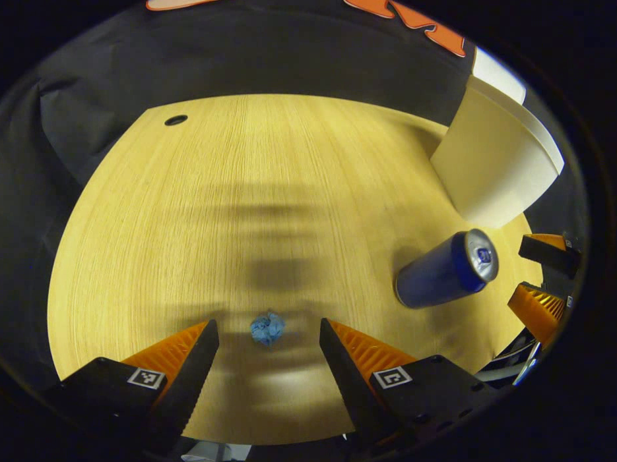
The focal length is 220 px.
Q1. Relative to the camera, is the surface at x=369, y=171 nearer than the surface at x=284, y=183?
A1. no

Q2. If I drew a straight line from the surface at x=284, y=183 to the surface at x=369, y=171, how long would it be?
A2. 12.0 cm

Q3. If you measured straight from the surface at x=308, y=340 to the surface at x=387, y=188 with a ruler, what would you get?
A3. 21.9 cm

